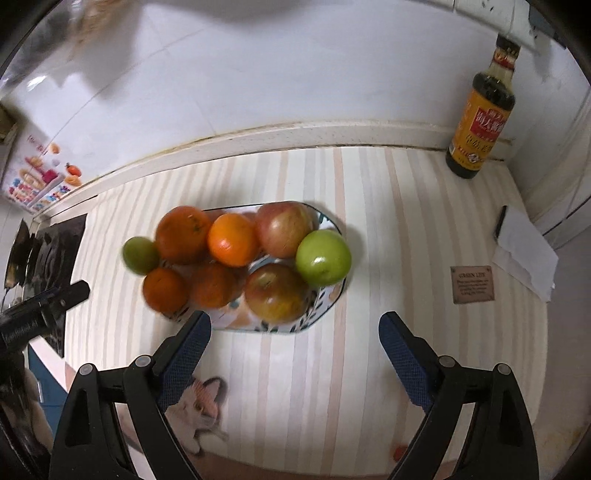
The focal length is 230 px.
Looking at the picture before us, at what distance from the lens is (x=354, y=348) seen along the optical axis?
231 mm

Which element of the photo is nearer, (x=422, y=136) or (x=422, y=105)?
(x=422, y=105)

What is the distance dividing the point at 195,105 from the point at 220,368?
0.371m

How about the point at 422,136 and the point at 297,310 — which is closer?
the point at 297,310

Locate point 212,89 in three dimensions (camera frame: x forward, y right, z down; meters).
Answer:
(0.245, -0.114, -0.226)

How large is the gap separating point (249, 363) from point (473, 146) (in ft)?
1.345

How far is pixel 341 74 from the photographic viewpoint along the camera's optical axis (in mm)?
223

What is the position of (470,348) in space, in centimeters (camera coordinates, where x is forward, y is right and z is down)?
(19.9, 21.7, 12.0)

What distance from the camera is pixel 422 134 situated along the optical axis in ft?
0.932

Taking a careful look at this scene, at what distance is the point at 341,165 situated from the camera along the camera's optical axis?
0.320m

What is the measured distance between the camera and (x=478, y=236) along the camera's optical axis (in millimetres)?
244

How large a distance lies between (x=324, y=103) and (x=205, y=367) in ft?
1.285

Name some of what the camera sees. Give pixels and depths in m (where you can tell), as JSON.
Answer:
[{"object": "small brown card", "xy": [473, 284], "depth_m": 0.225}, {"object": "red apple", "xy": [276, 294], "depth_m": 0.205}, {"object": "dark sauce bottle", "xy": [480, 115]}, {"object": "green apple", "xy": [323, 257], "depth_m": 0.203}, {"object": "plate", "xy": [325, 307], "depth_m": 0.227}]

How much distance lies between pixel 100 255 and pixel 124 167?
200 millimetres

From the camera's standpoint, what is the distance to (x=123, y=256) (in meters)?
0.232

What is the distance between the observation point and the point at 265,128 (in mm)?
319

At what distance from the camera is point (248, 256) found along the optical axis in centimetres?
24.6

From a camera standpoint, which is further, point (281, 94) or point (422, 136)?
point (422, 136)
